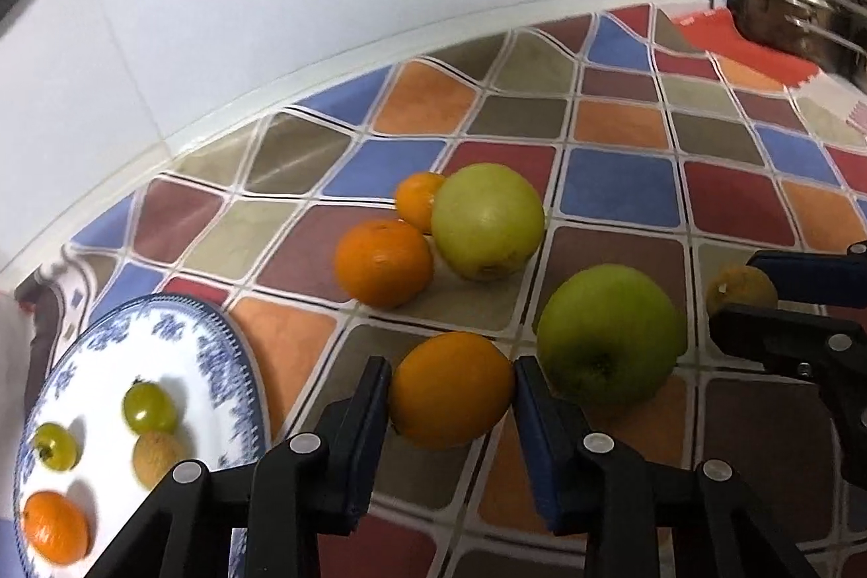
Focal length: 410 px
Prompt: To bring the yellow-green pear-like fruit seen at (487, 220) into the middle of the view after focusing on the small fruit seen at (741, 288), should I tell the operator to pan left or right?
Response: left

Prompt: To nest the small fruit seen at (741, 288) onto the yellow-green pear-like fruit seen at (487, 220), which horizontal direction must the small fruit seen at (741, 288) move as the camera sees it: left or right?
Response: left

